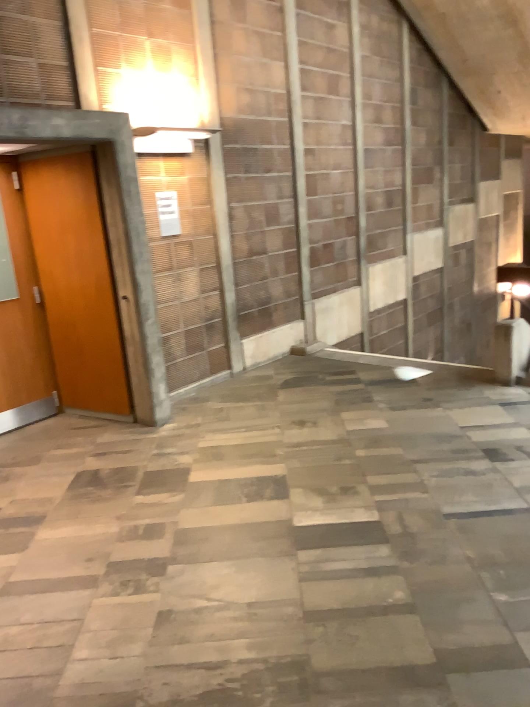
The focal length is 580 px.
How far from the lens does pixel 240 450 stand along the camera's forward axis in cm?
388

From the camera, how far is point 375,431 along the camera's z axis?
4020 mm

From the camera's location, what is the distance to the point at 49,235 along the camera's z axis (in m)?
4.41

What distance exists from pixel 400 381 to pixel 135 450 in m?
2.28

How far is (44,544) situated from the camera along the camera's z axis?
2.97 m

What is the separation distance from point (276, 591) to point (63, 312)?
296 cm

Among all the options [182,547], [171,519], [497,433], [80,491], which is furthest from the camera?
[497,433]

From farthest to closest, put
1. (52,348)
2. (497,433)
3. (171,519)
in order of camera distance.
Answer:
(52,348) > (497,433) > (171,519)

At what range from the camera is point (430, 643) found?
2.12 m

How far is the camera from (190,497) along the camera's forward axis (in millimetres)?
3316

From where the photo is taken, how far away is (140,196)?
459cm

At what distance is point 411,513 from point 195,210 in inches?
122

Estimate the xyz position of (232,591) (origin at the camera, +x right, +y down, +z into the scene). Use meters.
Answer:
(-0.14, 1.05, 2.49)

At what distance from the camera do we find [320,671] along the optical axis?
2.05m

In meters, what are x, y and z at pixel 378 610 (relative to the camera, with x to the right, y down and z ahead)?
(0.45, 1.05, 2.31)

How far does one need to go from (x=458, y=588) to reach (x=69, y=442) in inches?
115

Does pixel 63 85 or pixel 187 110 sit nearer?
pixel 63 85

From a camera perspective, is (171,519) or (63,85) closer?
(171,519)

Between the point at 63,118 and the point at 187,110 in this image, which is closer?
the point at 63,118

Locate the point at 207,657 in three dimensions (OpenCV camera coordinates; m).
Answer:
(-0.21, 1.15, 2.14)

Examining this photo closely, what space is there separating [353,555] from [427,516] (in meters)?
0.50

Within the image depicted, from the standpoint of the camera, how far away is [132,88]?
4430 mm

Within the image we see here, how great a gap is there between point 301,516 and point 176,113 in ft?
11.2
